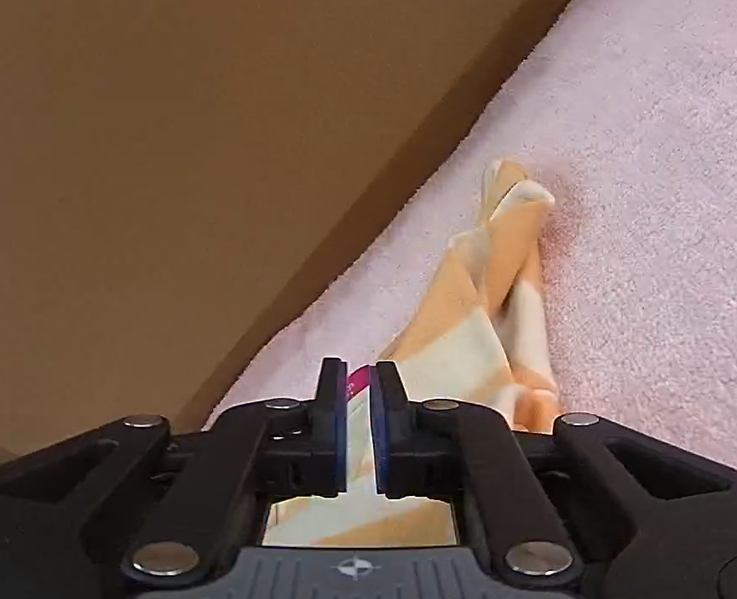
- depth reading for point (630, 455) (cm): 8.3
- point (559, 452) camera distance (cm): 8.8
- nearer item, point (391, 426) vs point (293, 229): point (391, 426)
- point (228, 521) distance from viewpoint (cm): 6.9
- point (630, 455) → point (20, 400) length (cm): 50.1
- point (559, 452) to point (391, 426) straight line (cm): 2.8
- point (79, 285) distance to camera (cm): 39.4
